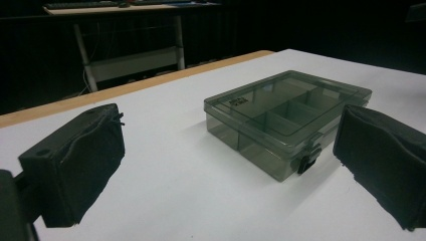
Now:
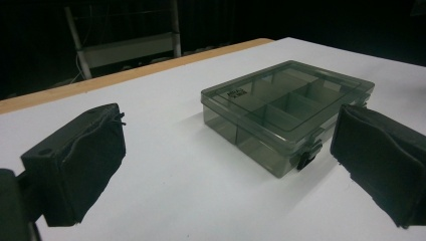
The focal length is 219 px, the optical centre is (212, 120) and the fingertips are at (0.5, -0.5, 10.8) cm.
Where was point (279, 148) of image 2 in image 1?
[279, 153]
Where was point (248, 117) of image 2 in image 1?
[249, 124]
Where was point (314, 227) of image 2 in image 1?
[316, 228]
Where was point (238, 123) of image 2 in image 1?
[240, 129]
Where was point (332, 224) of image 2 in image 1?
[332, 225]
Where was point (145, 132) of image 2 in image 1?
[150, 140]
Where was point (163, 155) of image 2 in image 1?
[167, 161]
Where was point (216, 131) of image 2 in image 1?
[219, 138]
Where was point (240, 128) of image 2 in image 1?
[242, 134]
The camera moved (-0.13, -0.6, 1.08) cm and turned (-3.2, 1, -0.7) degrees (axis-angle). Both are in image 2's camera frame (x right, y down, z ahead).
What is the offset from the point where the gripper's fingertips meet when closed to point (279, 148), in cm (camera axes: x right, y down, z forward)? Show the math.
Match in image 1: (279, 153)
Lens distortion: small
With the camera's turn undone = (279, 153) rotated by (3.2, -1, 0.7) degrees = (274, 141)
Parallax in y = 141 - 148 = -7 px, too small to triangulate
Estimated depth ~ 19.8 cm
Right of the camera = (x - centre x) * depth / focal length = (279 - 212) * 19.8 / 219 = 6.1 cm
Down from the camera = (y - centre y) * depth / focal length = (148 - 120) * 19.8 / 219 = 2.5 cm
Offset = (right, down, depth) - fingertips = (6.1, 2.5, 19.8) - (0.5, -0.5, 10.8) = (5.6, 3.0, 9.0) cm
If I closed now, would that point be between the fingertips? no
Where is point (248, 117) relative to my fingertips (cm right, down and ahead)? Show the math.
Match in image 1: (249, 124)
Lens distortion: small
With the camera's turn undone = (249, 124) rotated by (3.2, -1, 0.7) degrees = (245, 112)
Parallax in y = 112 - 117 = -5 px, too small to triangulate
Estimated depth ~ 22.7 cm
Right of the camera = (x - centre x) * depth / focal length = (248 - 212) * 22.7 / 219 = 3.7 cm
Down from the camera = (y - centre y) * depth / focal length = (117 - 120) * 22.7 / 219 = -0.3 cm
Offset = (right, down, depth) - fingertips = (3.7, -0.3, 22.7) - (0.5, -0.5, 10.8) = (3.2, 0.2, 11.9) cm
If I closed now, would that point be between the fingertips? no
